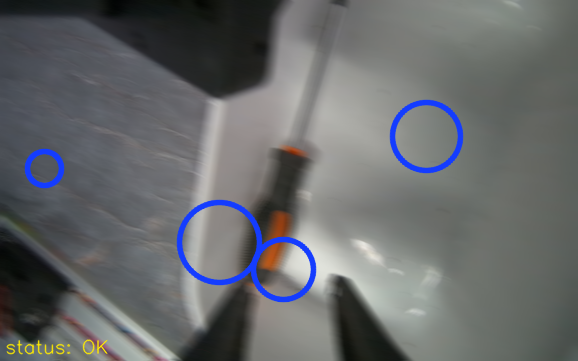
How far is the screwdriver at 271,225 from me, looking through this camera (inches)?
5.4
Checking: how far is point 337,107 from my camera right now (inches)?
5.9
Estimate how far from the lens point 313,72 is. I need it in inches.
5.9
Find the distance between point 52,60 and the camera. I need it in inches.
7.8
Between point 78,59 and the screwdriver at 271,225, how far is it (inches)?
9.5
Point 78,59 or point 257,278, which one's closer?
point 257,278
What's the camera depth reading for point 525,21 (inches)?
5.3
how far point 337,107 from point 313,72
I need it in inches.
1.2
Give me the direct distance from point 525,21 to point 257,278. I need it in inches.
9.7
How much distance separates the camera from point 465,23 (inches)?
5.5
